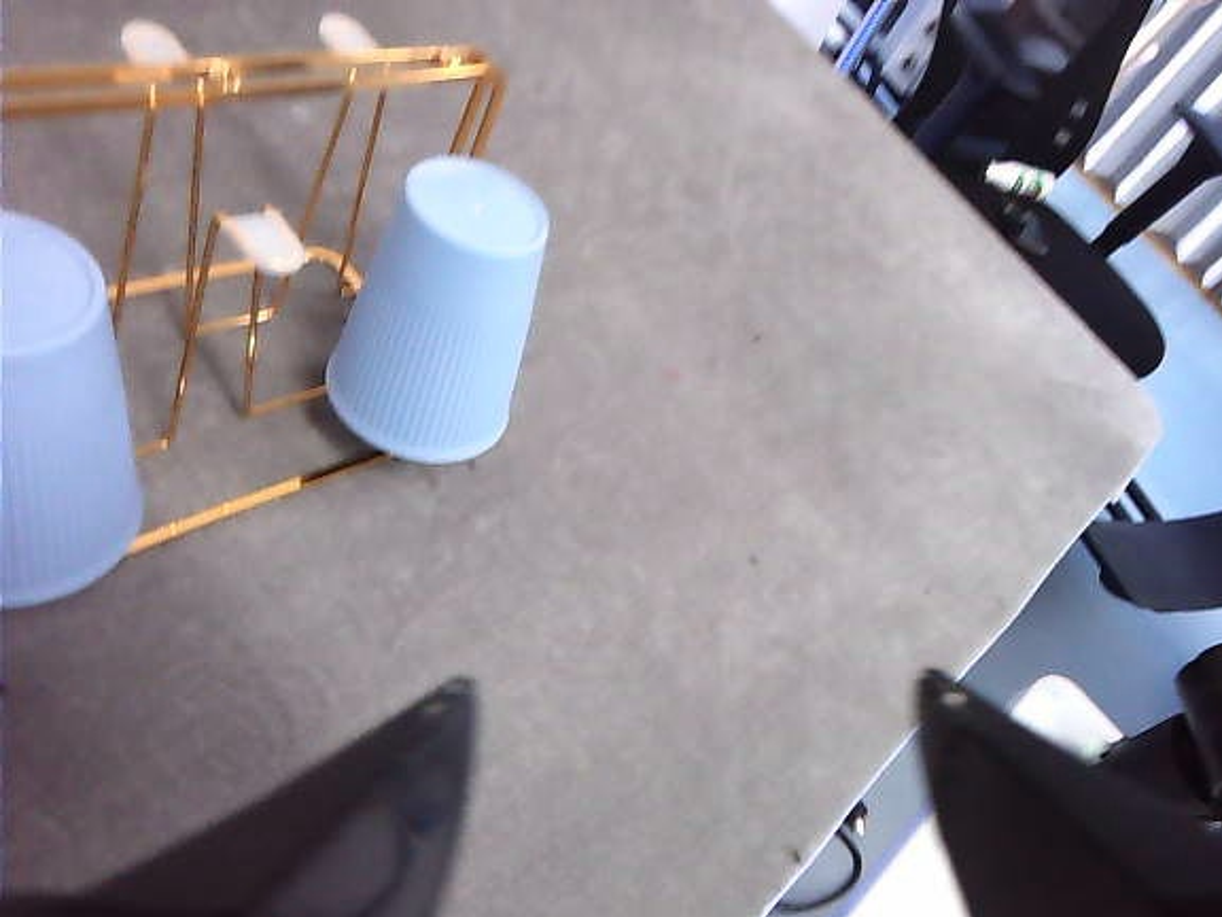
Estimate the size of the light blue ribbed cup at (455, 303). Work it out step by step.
Physical size ≈ 12.8 cm
Endpoints: (393, 452), (510, 175)
Apparent size = √((510 − 393)² + (452 − 175)²) = 301 px
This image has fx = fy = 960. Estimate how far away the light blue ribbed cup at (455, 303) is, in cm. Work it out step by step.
Distance = focal length × physical size / apparent size = 960 × 12.8 / 301 = 40.8 cm
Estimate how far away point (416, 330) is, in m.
0.384
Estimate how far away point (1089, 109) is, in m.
1.838
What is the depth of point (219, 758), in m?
0.365
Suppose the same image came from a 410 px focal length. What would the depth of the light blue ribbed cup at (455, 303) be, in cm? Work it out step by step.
Distance = focal length × physical size / apparent size = 410 × 12.8 / 301 = 17.4 cm
